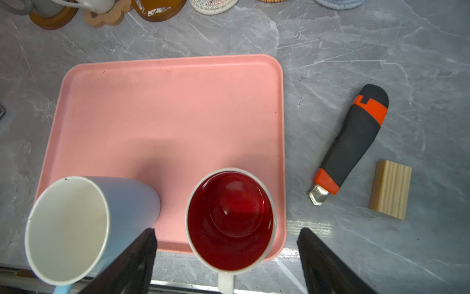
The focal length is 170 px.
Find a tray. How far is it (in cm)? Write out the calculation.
Position in the image: (160, 121)
Opposite edges: (157, 59), (162, 251)
Apparent span = sqrt((162 - 157)**2 + (251 - 59)**2) = 192 px
True span ~ 27.6 cm
Depth = focal length * true span / apparent span = 170 * 27.6 / 192 = 24.4 cm
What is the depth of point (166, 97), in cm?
27.3
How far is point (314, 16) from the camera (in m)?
0.268
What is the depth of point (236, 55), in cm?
25.8
